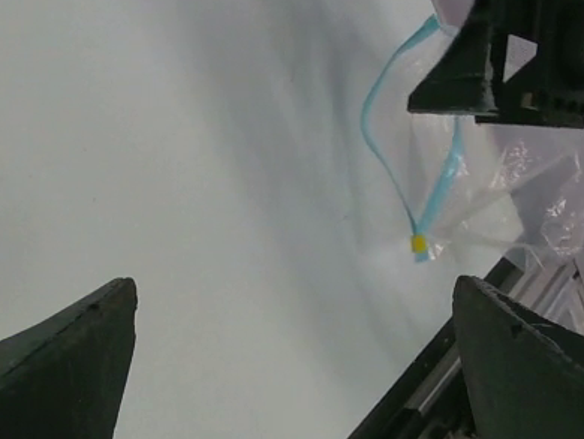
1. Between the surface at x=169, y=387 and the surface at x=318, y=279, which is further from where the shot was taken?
surface at x=318, y=279
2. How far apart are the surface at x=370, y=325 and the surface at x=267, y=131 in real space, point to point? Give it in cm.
20.5
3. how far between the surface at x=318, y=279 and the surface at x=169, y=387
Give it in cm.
16.1
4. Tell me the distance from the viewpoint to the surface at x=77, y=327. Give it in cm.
11.0
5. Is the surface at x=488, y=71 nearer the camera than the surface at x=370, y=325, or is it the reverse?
surface at x=488, y=71
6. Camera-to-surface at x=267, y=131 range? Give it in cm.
49.2
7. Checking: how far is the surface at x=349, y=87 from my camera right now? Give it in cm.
56.6
